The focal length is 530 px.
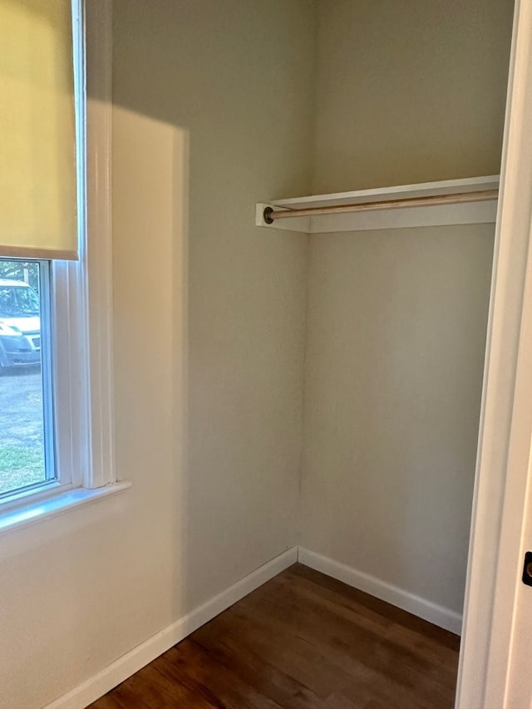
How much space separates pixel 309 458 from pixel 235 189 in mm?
1257

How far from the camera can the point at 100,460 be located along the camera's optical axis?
1652 mm

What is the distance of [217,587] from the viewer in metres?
2.16

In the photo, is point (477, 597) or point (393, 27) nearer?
point (477, 597)

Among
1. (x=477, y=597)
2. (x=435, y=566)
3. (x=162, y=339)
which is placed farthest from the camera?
(x=435, y=566)

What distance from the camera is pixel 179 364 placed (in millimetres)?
1858

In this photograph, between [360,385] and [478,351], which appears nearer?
[478,351]

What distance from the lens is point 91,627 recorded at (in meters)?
1.69

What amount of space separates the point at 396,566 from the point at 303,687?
0.66 meters

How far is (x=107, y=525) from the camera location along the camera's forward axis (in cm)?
170

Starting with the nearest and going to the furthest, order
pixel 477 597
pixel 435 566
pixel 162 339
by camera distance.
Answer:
pixel 477 597
pixel 162 339
pixel 435 566

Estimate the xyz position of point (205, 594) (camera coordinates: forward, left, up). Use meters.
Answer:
(2.11, 0.24, -0.96)

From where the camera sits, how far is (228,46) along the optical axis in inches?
73.2

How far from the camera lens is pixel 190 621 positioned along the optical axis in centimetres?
204

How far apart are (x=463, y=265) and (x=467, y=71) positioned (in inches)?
26.4

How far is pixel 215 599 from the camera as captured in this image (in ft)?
7.04

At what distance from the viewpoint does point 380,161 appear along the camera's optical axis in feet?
6.91

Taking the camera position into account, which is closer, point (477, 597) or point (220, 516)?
point (477, 597)

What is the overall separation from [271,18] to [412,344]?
4.48ft

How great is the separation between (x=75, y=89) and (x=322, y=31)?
1249 mm

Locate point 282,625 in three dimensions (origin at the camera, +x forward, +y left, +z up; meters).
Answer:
(2.11, -0.07, -1.09)

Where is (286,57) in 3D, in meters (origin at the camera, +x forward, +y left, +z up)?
(2.10, -0.08, 1.19)

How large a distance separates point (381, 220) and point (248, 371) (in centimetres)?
81
